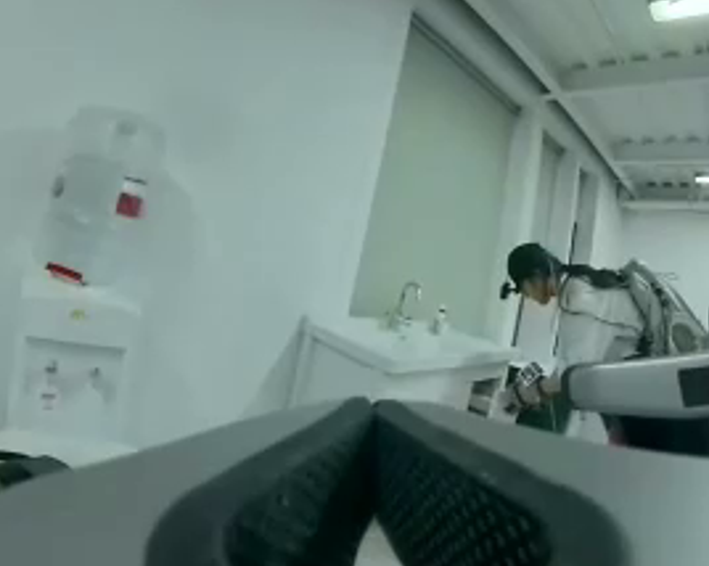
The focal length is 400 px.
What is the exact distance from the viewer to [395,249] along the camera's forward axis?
2179mm

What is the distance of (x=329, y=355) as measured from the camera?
5.173 feet

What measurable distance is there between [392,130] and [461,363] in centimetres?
123.7

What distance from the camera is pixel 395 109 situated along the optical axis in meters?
2.005

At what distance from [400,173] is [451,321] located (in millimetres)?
1102

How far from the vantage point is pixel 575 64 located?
2549mm

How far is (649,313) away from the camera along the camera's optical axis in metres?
1.224

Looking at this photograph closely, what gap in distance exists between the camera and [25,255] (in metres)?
0.996

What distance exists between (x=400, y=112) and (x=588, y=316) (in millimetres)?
1418

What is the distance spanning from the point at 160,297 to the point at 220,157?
1.734 feet

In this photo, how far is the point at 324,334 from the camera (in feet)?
5.252

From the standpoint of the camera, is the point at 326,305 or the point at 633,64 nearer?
the point at 326,305

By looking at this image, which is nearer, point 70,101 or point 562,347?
point 70,101

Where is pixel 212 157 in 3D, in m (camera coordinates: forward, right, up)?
(1.307, -0.502, 0.427)

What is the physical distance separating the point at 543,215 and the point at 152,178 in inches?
138.26

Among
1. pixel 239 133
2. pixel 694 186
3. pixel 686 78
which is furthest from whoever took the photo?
pixel 694 186

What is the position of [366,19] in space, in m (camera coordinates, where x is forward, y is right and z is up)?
(1.606, 0.052, 1.232)

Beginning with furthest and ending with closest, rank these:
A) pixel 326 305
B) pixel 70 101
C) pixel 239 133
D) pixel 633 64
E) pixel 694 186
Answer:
pixel 694 186 > pixel 633 64 > pixel 326 305 > pixel 239 133 > pixel 70 101

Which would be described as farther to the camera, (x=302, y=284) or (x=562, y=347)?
(x=302, y=284)

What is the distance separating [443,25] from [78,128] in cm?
209.0

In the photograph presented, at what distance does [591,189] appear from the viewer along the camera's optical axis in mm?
4051

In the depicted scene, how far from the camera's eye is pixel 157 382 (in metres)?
1.335

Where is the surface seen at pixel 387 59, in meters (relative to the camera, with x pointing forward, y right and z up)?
(1.739, 0.161, 1.089)
